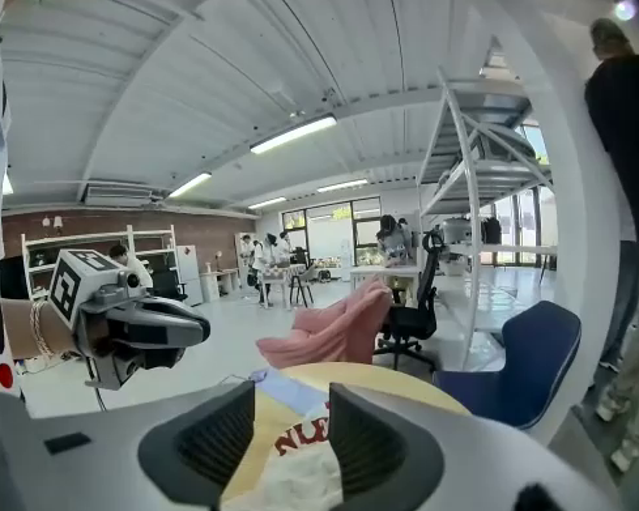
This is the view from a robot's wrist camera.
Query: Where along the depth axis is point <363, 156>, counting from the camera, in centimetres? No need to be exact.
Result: 400 cm
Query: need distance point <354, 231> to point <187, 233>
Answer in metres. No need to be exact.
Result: 4.39 m
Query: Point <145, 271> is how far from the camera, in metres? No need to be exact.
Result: 2.27 m
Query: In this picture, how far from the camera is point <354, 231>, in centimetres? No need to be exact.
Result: 503 cm
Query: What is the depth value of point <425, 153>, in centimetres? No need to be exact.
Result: 378 cm
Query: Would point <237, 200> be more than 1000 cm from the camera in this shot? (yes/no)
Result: no
